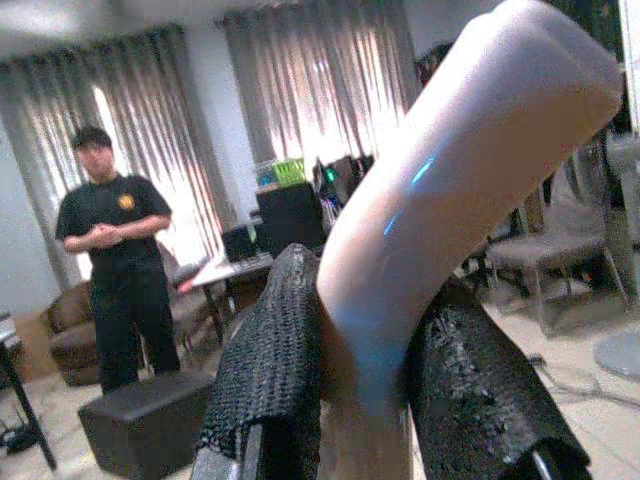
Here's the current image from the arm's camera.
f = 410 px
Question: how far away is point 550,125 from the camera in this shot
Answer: Approximately 6.3 centimeters.

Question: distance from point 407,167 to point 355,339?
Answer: Approximately 3.1 centimeters.

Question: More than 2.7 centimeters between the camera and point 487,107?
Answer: Yes.

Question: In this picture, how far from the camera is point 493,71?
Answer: Approximately 6.2 centimeters.

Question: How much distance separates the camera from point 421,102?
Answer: Approximately 7.0 centimeters.

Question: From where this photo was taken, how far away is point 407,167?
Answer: Approximately 6.6 centimeters.

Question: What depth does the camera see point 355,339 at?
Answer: Approximately 7.1 centimeters.

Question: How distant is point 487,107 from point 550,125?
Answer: Approximately 1.1 centimeters.

